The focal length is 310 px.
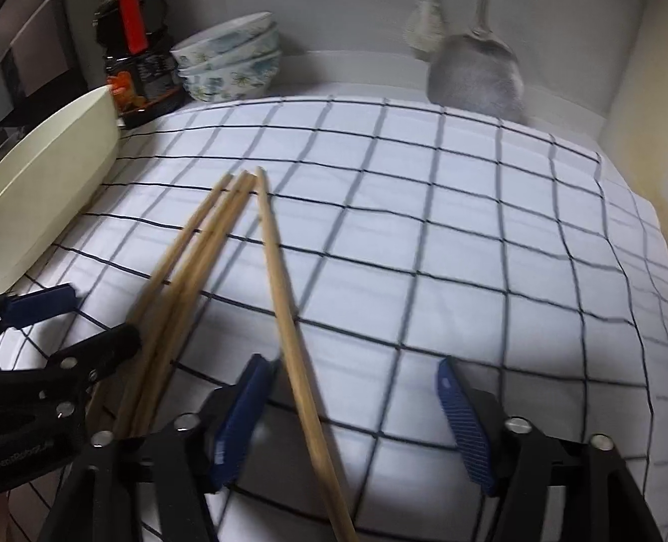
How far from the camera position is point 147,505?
83mm

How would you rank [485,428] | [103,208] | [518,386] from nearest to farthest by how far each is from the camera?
[485,428] → [518,386] → [103,208]

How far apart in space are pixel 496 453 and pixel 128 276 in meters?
0.20

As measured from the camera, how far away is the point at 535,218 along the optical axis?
169 millimetres

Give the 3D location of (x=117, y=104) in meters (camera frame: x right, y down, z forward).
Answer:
(-0.278, -0.217, 0.279)

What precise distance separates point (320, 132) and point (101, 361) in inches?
8.25

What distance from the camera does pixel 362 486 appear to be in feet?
0.30

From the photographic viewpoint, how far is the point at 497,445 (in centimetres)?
6.3

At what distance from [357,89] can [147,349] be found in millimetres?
327

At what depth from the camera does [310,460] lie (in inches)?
3.88

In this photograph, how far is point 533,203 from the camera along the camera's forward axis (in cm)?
17.7

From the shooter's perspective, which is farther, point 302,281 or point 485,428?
point 302,281

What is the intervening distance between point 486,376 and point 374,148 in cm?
16.9

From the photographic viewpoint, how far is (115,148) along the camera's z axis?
9.32 inches

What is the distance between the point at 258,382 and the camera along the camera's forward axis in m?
0.10

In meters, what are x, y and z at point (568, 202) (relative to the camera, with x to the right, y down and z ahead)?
(0.169, -0.054, 0.173)

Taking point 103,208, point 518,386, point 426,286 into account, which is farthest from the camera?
point 103,208

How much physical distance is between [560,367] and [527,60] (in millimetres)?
337

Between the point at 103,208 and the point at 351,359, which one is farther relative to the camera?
the point at 103,208

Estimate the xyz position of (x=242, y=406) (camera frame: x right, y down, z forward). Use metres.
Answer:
(-0.029, 0.041, 0.086)

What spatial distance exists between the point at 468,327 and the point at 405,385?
0.130 ft

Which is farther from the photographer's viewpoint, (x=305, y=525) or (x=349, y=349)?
(x=349, y=349)

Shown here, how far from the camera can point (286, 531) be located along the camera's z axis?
8.1 cm
